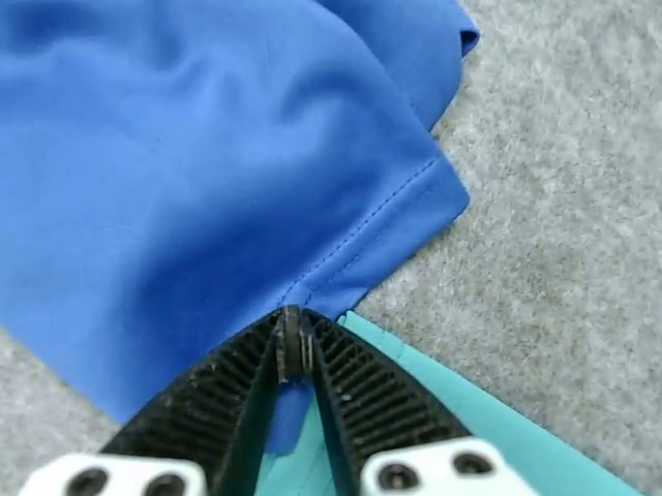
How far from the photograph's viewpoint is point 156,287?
0.360 feet

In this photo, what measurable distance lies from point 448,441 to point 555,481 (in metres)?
0.08

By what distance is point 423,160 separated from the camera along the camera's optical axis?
13.6cm

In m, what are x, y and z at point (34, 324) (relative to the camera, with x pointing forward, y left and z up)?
(0.108, 0.065, -0.019)

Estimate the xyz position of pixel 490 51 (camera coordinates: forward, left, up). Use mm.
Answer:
(163, -59, 66)

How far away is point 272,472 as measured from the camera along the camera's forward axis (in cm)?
12.5

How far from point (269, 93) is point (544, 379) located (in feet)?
0.40

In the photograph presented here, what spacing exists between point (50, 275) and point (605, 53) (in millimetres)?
190

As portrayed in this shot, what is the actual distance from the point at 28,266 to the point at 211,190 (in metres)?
0.04

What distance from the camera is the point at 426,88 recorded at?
14.1 cm

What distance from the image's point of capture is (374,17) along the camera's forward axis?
133 mm

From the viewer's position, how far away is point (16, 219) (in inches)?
4.25

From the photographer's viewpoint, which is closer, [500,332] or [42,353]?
[42,353]

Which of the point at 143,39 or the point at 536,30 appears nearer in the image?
the point at 143,39

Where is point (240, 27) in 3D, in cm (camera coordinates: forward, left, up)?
(12.3, 2.0, 5.6)

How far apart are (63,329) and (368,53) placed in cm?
10.1

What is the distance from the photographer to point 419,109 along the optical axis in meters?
0.14

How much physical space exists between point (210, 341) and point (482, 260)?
0.09m

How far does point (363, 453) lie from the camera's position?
0.262 ft

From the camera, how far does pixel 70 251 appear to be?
0.348 ft

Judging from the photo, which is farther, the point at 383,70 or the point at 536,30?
the point at 536,30
